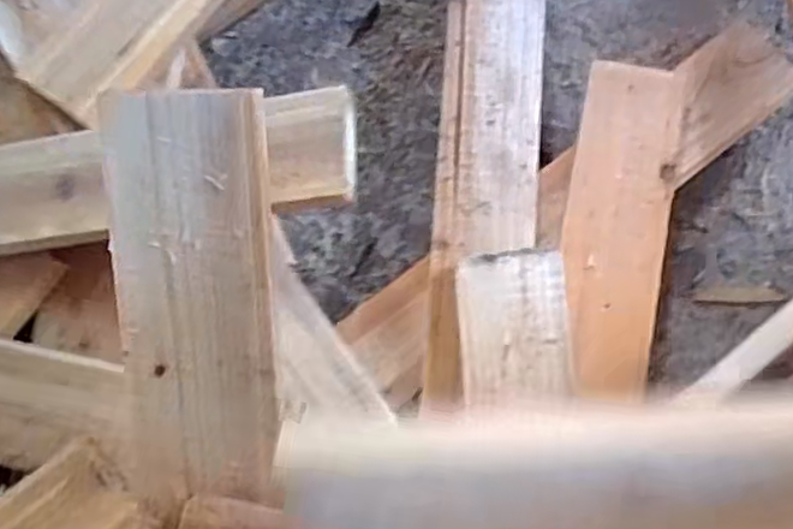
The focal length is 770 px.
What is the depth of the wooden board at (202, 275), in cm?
31.3
